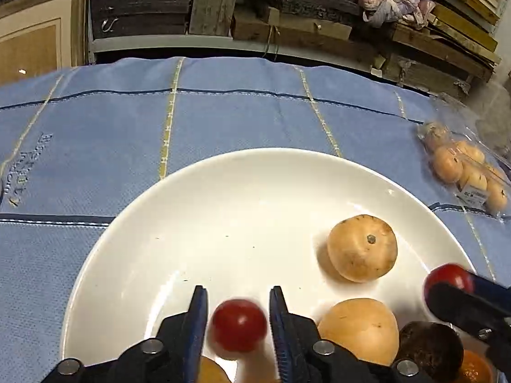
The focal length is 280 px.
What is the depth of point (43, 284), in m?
0.14
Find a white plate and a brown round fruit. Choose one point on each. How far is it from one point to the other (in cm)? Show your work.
White plate: at (238, 224), depth: about 17.3 cm
Brown round fruit: at (362, 243), depth: about 14.7 cm
Gap across the image: about 7.1 cm
Depth gap = 17.3 - 14.7 = 2.6 cm
Straight-line distance = sqrt(gap across the image^2 + depth gap^2) = sqrt(7.1^2 + 2.6^2) = 7.6 cm
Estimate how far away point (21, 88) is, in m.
0.26
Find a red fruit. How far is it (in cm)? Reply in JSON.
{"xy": [238, 321], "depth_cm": 12.0}
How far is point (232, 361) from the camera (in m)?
0.13
